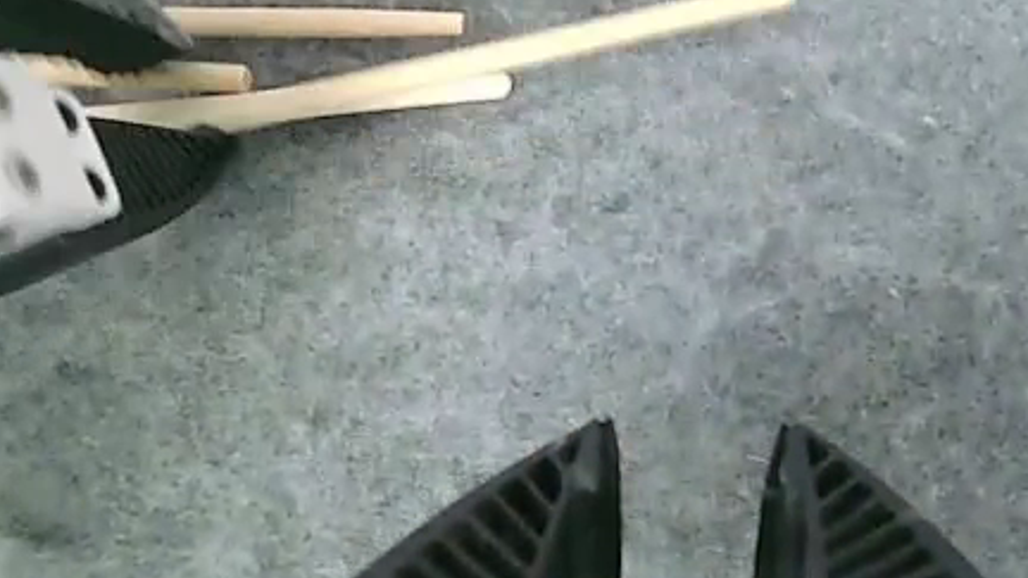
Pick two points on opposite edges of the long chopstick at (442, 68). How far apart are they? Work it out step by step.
Physical span ≈ 12.2 cm
Edge pixels: (177, 118), (794, 2)
Apparent span = √((794 - 177)² + (118 - 2)²) = 628 px
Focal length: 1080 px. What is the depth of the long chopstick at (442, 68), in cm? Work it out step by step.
Distance = focal length × physical span / apparent span = 1080 × 12.2 / 628 = 21.0 cm
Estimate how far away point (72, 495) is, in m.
0.195
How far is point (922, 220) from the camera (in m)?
0.202
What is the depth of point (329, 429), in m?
0.196
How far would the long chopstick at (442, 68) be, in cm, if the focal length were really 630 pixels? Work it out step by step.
Distance = focal length × physical span / apparent span = 630 × 12.2 / 628 = 12.2 cm
